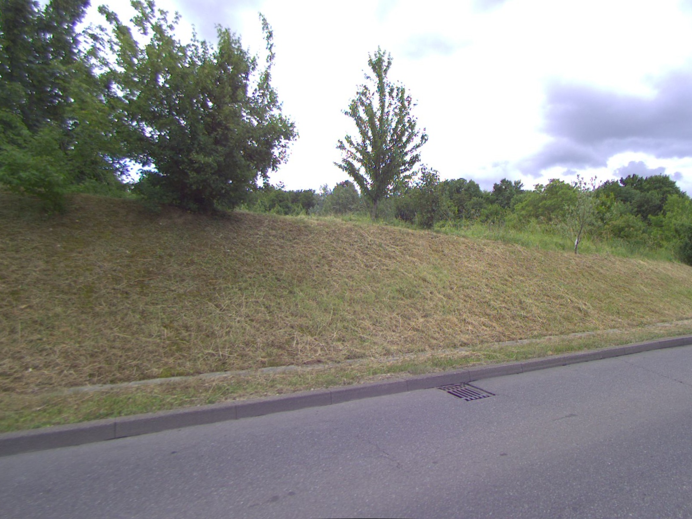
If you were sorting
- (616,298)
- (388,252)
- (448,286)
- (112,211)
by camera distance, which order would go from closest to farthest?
1. (112,211)
2. (448,286)
3. (388,252)
4. (616,298)

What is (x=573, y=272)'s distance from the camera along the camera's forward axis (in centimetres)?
1244

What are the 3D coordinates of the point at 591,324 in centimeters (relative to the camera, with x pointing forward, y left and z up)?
(942, -561, -141)

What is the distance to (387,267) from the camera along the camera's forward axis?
9.18 m

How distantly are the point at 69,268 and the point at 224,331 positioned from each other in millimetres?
2453

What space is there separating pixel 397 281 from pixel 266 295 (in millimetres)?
2830

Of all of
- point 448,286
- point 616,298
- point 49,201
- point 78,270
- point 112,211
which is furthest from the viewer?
point 616,298

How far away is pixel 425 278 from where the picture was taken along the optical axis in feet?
30.4

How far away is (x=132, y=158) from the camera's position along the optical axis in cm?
820

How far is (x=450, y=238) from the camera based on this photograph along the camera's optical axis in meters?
11.8

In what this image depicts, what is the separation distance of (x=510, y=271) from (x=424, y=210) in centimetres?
322

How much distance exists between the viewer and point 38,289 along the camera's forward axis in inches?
234

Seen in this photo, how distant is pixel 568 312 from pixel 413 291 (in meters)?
3.97

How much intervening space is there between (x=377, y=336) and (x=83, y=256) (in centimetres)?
472

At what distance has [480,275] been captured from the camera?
33.6 feet

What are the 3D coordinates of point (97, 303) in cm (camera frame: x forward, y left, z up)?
(603, 340, -58)

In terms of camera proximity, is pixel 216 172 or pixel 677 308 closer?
pixel 216 172

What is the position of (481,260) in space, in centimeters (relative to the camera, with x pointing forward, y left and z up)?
(1108, -358, -2)

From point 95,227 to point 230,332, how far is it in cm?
338

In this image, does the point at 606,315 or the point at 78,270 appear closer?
the point at 78,270

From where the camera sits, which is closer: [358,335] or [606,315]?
[358,335]

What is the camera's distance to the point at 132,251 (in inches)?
285

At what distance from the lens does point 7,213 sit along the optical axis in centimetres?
707
